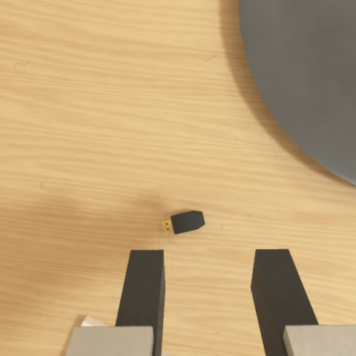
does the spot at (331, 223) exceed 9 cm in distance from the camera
yes
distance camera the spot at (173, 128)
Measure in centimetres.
22.0
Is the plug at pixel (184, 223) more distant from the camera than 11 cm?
yes
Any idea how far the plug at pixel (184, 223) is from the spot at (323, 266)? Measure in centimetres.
9.8
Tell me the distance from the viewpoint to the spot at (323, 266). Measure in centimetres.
21.7
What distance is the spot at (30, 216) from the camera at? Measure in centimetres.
22.8
